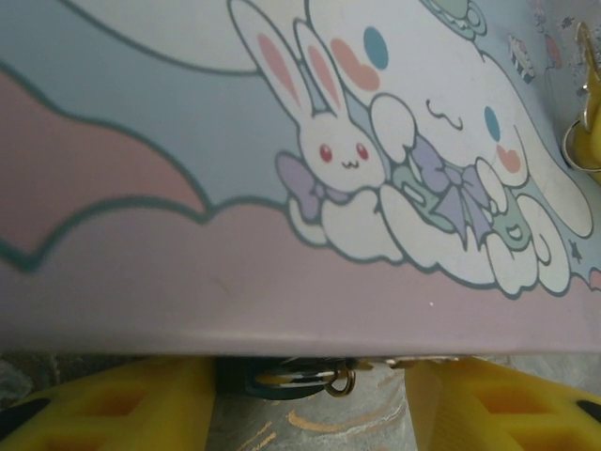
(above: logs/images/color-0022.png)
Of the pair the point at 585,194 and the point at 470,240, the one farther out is the point at 585,194.
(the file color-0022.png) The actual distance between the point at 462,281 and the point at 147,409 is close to 5.9 cm.
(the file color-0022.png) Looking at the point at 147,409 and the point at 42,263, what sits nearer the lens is the point at 42,263.
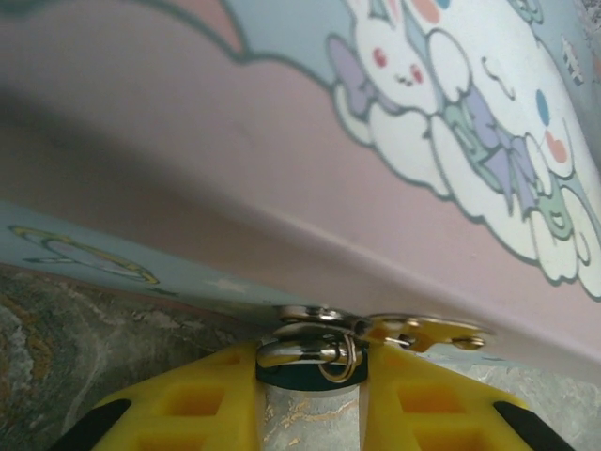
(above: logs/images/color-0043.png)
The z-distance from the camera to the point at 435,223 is 5.4 cm.
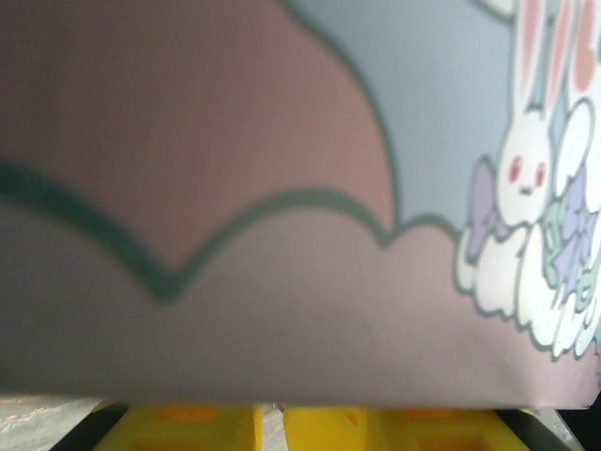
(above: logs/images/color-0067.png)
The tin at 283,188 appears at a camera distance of 3.3 cm.
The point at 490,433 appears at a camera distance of 5.5 cm.
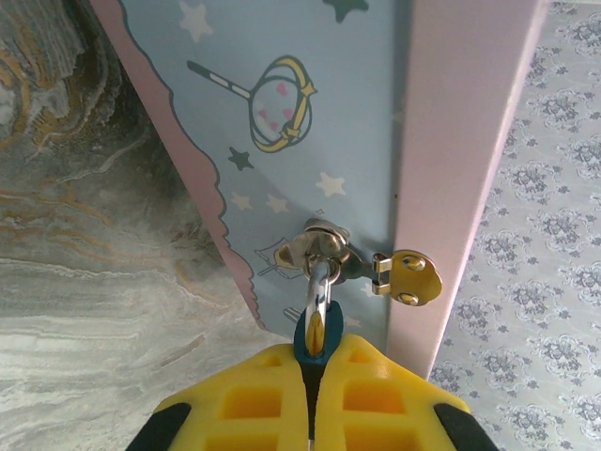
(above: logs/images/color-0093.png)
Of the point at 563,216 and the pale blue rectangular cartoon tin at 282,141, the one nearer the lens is the pale blue rectangular cartoon tin at 282,141.
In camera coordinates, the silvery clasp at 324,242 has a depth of 8.6 cm.
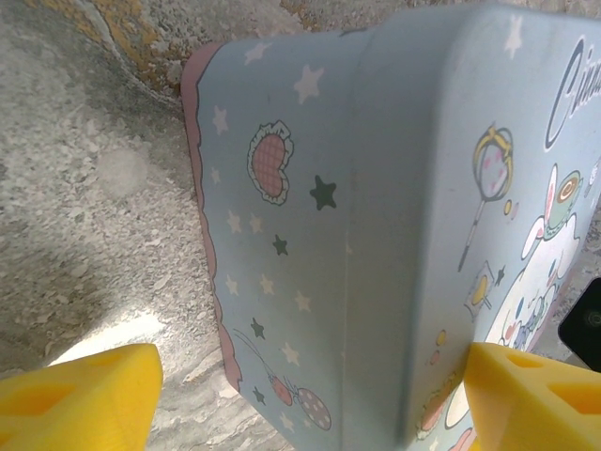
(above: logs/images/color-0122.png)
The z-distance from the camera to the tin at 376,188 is 5.7 cm.
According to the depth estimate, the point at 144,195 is 9.8 cm from the camera.
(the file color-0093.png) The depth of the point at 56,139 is 9.5 cm.
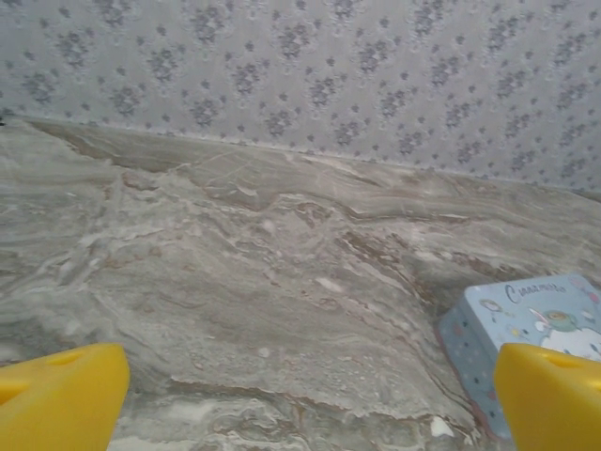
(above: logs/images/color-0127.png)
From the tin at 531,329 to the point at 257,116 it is 46.2 cm.
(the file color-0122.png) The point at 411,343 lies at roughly 6.2 cm from the camera.
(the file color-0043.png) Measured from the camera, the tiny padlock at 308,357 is 7.6 cm away.
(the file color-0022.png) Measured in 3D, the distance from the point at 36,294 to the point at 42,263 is 0.3 cm.
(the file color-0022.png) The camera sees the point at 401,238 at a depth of 6.2 cm.
